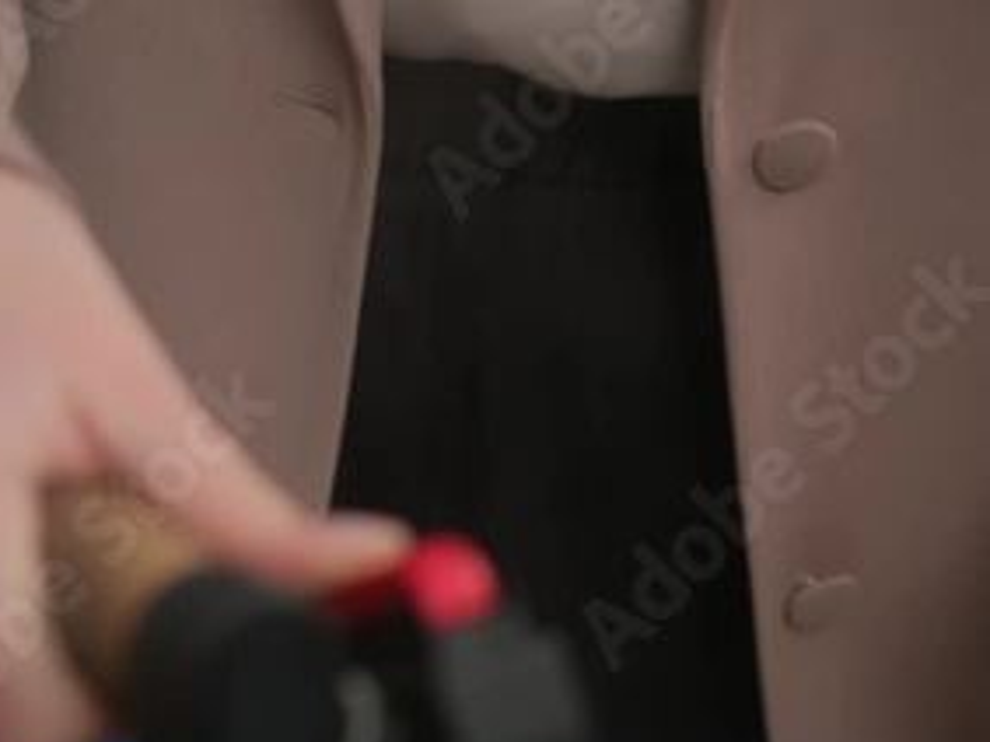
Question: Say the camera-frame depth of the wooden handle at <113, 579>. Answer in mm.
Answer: 799 millimeters

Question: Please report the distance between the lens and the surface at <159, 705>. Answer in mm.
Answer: 778 millimeters

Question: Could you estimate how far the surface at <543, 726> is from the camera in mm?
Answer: 811 millimeters

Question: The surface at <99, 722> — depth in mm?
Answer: 816 millimeters

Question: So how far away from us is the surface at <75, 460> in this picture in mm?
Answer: 840 millimeters

